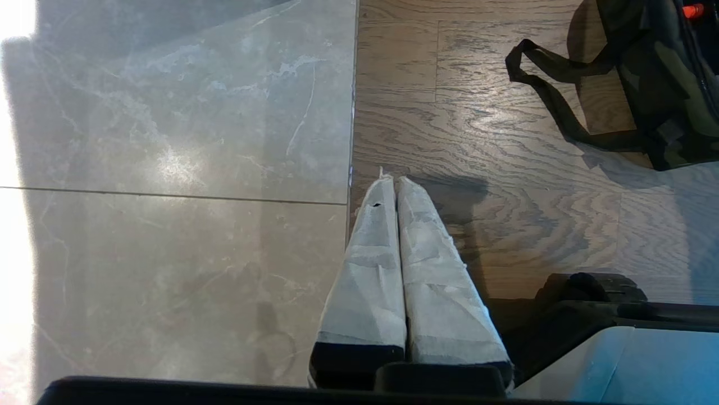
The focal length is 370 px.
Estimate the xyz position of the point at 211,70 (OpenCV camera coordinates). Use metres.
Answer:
(-0.245, -0.221, 0.554)

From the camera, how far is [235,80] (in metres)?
0.56

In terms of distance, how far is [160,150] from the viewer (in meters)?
0.56

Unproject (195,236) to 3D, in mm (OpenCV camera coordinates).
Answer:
(-272, 40, 563)

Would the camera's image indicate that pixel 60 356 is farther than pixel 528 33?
Yes

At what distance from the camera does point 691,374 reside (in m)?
0.33

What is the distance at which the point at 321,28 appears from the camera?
551 millimetres

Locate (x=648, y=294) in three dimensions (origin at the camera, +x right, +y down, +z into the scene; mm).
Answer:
(442, 131, 565)

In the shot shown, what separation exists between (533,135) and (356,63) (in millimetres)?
297

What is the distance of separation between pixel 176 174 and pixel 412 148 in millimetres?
375

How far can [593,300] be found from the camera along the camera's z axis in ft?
1.55

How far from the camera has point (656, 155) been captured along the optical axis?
1.700ft

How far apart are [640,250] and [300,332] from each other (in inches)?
21.61

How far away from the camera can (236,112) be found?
0.56 meters

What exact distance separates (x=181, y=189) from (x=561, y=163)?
0.60 metres

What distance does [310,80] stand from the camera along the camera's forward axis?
0.56 meters

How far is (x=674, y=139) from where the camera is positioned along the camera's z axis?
466 mm

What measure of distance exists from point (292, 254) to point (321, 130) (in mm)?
199

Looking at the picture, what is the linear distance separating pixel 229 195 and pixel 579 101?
56.1cm
